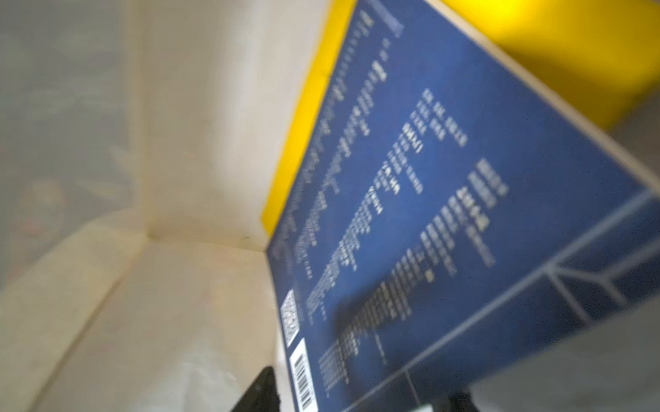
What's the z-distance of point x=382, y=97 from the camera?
about 113 millimeters
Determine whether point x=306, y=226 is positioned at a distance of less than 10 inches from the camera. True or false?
true
